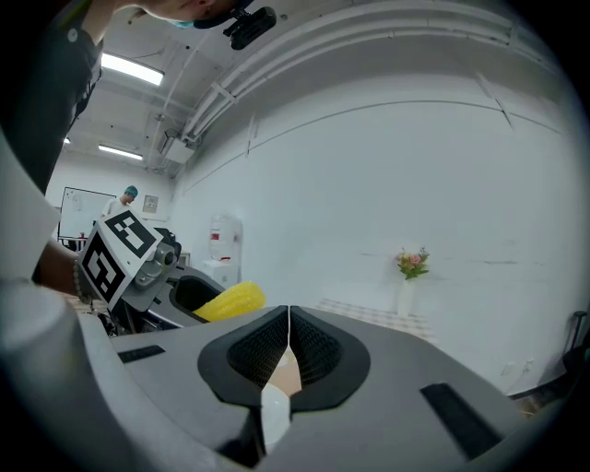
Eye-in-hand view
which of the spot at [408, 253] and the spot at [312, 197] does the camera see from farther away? The spot at [312, 197].
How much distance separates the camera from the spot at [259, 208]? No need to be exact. 1211 mm.
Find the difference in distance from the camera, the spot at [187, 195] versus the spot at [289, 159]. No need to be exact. 1380 mm.
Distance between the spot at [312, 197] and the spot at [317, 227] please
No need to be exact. 213 mm.
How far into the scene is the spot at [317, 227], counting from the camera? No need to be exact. 903 mm.
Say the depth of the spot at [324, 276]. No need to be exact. 845 mm.
